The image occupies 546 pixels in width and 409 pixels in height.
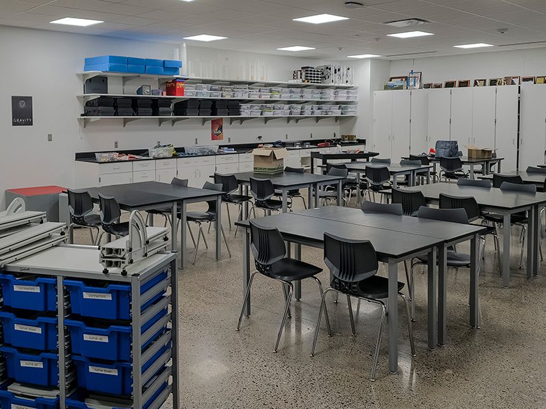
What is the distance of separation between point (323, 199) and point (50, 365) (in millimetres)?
7899

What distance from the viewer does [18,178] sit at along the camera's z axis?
29.5 feet

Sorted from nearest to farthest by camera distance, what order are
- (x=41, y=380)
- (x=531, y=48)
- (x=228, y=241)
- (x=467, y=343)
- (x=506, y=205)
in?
(x=41, y=380)
(x=467, y=343)
(x=506, y=205)
(x=228, y=241)
(x=531, y=48)

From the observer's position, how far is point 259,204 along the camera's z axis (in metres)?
7.80

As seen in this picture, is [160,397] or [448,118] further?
[448,118]

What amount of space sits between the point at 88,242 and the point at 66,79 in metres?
3.21

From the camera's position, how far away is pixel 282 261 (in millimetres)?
4715

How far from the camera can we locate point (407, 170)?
9.71 meters

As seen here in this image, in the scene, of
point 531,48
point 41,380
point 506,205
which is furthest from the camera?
point 531,48

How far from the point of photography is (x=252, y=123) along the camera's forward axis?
12848 millimetres

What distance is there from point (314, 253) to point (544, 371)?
3444 mm

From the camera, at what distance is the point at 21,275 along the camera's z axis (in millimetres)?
2840

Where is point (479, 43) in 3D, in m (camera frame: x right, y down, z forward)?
(3.79, -2.96, 11.87)

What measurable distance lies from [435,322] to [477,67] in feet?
34.6

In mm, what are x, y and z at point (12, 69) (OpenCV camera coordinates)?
(-3766, -1964, 8746)

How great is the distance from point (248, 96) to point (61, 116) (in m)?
3.86

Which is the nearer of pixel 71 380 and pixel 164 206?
pixel 71 380

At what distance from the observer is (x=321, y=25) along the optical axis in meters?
9.16

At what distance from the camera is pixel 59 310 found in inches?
109

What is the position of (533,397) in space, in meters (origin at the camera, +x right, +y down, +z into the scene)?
(1.42, 1.06, 3.56)

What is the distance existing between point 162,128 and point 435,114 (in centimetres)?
610

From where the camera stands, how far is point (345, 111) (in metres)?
14.4

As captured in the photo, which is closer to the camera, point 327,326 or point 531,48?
point 327,326
